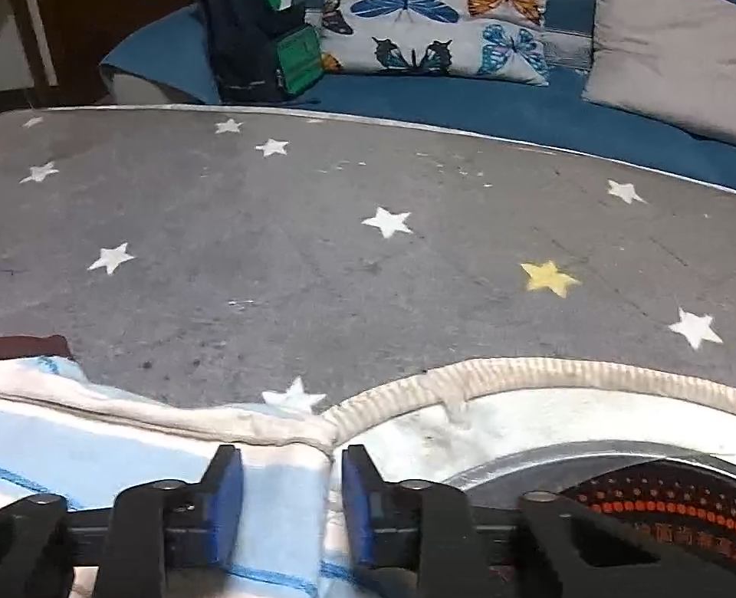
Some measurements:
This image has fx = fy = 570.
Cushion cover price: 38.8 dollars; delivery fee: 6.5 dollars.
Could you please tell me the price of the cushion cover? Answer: 38.8 dollars
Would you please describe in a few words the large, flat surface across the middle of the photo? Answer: A grey surface with printed stars
Which is at less depth: the spot at pixel column 612, row 103 or the grey star-print mattress at column 294, row 239? Answer: The grey star-print mattress at column 294, row 239 is closer.
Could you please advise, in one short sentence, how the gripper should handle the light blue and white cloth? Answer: Pinch a fold of the cloth gently and lift it slowly so it doesn't snag.
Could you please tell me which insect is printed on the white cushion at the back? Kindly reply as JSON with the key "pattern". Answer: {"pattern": "butterfly"}
